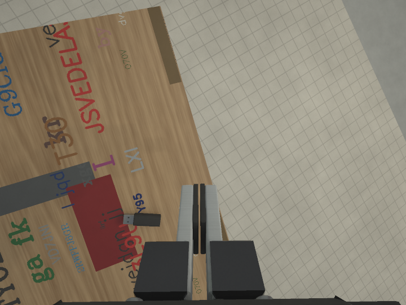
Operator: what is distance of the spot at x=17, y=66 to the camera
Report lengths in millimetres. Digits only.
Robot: 230
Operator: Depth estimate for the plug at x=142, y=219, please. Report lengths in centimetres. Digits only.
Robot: 25.3
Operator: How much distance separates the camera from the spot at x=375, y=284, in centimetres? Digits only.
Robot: 34.5
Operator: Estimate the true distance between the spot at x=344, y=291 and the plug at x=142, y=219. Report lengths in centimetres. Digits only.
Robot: 31.1
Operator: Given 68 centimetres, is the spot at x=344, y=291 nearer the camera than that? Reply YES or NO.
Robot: YES
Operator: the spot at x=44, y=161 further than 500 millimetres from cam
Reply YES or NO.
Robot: NO
